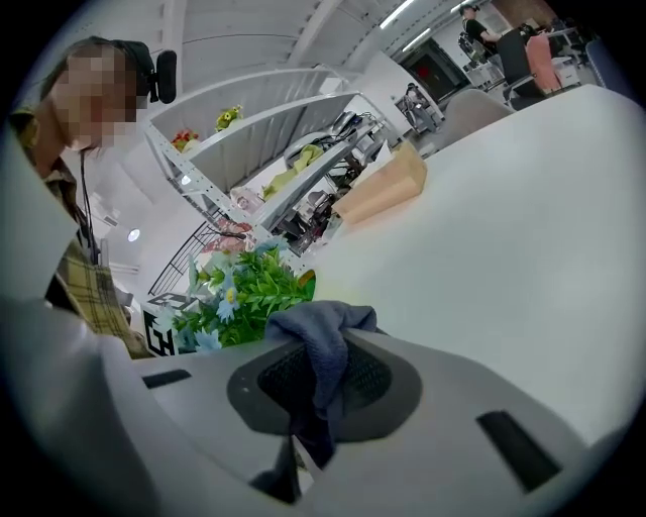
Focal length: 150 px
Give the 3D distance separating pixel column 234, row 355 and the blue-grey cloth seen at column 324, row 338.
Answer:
Best guess: 0.052 m.
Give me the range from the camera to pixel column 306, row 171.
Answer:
Roughly 0.704 m from the viewpoint.
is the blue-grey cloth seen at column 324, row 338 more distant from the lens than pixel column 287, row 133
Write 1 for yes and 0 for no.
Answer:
0
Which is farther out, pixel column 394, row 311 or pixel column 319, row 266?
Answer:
Pixel column 319, row 266 is the more distant one.
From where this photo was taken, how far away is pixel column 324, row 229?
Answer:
0.893 m or so.
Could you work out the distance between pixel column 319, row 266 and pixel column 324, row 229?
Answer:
Estimated: 0.500 m.
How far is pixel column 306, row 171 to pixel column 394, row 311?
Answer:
Around 0.751 m, point to point.
